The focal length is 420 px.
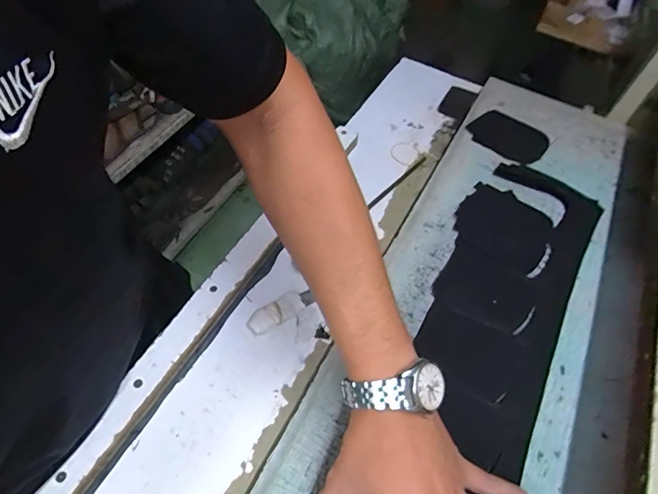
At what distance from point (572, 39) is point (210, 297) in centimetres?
97.8

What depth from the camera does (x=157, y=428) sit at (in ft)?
1.313

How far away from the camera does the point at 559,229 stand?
0.545 meters

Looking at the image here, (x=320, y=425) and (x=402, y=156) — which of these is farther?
(x=402, y=156)

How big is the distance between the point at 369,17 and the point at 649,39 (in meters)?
0.886

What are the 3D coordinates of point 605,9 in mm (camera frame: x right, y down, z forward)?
(658, -565, 1002)

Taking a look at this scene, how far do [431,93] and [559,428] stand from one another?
0.569 m

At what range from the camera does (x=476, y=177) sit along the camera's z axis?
1.916 feet

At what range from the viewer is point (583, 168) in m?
0.609

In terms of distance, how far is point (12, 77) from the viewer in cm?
17.2

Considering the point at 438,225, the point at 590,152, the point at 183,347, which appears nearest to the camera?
the point at 183,347

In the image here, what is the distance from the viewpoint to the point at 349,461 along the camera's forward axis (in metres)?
0.308

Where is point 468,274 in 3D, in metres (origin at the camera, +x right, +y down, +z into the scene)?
(0.162, 0.031, 0.490)

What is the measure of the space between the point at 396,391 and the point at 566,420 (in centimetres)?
21.5

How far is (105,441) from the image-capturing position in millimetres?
372

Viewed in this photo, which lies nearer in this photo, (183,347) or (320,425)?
(320,425)

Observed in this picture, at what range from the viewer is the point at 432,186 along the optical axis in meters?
0.574

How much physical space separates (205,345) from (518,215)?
41.7 cm

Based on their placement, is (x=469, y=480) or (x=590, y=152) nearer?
(x=469, y=480)

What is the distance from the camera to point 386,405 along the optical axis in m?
0.302

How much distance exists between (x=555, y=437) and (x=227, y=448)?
0.306 meters

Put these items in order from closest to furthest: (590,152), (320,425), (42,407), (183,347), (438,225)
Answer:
1. (42,407)
2. (320,425)
3. (183,347)
4. (438,225)
5. (590,152)

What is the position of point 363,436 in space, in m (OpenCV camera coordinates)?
(0.025, 0.138, 0.307)
